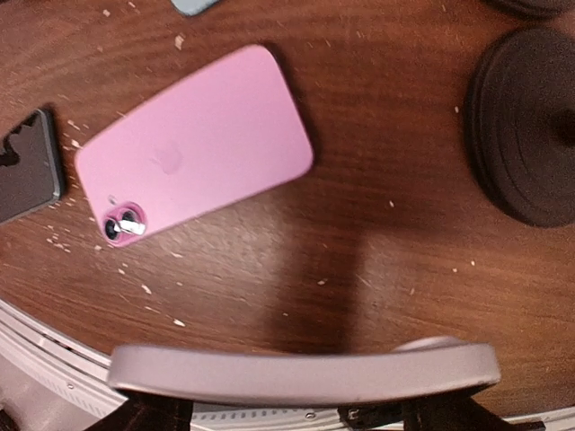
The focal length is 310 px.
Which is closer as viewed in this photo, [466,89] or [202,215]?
[466,89]

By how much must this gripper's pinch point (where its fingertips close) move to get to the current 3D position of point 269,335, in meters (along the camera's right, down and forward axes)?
(-0.016, 0.023, 0.092)

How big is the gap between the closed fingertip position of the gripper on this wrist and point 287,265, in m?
0.081

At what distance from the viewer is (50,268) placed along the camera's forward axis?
20.6 centimetres

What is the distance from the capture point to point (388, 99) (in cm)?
13.7

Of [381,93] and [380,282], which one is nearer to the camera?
[381,93]

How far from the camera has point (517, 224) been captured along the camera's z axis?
14.2 cm

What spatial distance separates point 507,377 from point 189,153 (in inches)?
10.72

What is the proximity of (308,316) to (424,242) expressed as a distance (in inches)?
3.15

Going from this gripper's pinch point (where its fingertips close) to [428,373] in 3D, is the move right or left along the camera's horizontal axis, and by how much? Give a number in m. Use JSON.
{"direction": "right", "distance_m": 0.022}

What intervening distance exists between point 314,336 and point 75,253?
0.616 feet

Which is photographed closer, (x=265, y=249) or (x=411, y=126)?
(x=411, y=126)

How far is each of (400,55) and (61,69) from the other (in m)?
0.220

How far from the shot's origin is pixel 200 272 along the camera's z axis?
0.179 metres

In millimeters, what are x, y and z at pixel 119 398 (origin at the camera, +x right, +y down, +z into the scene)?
(-175, 188, 236)

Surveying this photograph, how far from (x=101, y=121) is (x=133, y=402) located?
170 millimetres

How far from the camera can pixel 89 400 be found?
0.251 metres

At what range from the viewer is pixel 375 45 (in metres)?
0.131

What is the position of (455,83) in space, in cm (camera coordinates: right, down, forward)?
(8.2, -6.6, 12.9)

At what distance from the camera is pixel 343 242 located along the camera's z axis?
16.0cm

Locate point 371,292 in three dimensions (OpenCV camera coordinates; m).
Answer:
(0.045, 0.045, 0.166)

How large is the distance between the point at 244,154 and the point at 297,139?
0.092 ft

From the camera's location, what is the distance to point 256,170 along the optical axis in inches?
5.97

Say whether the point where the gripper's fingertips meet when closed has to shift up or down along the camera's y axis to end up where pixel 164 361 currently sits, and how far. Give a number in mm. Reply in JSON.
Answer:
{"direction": "up", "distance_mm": 31}

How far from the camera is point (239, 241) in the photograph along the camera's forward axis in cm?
16.9
